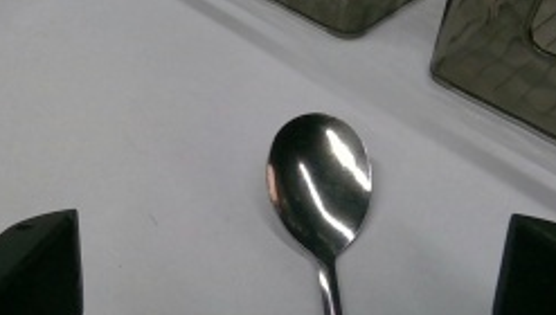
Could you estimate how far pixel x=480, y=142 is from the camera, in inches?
7.6 inches
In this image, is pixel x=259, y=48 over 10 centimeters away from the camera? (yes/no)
yes
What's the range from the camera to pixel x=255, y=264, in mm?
155 millimeters
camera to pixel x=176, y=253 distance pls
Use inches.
6.2 inches
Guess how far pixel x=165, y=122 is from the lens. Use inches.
7.9 inches
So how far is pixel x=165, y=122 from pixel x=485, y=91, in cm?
12.9 centimeters
